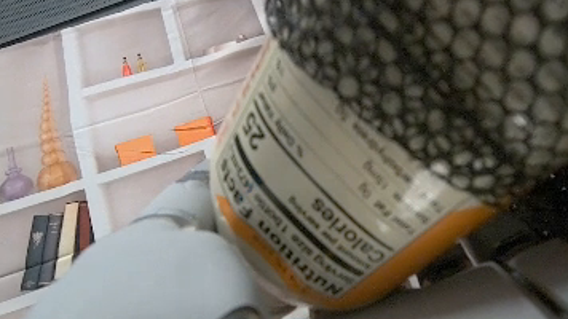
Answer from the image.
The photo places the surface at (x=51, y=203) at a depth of 0.57 metres.
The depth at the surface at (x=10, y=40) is 1.39 metres.
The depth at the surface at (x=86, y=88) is 0.66 metres.
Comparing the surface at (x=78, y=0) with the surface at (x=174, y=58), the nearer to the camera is the surface at (x=174, y=58).
